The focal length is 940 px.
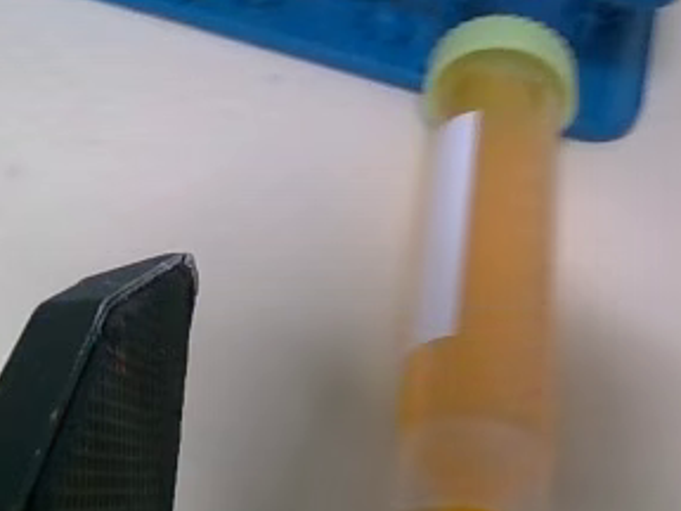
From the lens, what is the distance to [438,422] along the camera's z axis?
15.3 centimetres

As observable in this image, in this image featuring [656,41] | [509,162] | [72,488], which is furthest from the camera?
[656,41]

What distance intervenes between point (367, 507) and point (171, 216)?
0.07 m

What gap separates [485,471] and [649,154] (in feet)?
0.37

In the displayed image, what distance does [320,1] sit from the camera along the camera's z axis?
0.767ft

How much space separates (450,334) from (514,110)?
0.06m

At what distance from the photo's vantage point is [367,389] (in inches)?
6.90

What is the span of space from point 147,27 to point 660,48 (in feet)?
0.45

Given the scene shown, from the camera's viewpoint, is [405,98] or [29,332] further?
[405,98]

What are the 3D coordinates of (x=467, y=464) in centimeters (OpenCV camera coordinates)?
(2.0, 3.3, 14.7)

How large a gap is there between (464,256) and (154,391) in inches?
3.50

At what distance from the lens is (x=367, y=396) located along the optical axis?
0.17 m

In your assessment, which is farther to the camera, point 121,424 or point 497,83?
point 497,83

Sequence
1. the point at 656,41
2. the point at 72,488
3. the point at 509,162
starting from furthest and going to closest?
the point at 656,41 → the point at 509,162 → the point at 72,488

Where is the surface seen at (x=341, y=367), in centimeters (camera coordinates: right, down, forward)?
(0.0, 2.1, 17.7)

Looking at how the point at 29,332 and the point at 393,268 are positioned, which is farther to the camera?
the point at 393,268

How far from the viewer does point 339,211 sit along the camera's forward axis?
0.664ft

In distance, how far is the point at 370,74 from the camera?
0.23 metres

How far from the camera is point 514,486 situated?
0.15 metres

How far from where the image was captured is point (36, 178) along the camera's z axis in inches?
7.78

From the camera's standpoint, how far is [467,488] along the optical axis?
0.478 ft

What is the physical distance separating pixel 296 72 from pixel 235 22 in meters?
0.02

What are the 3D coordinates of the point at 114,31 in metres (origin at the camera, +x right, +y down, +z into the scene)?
(-0.054, -0.054, 0.229)
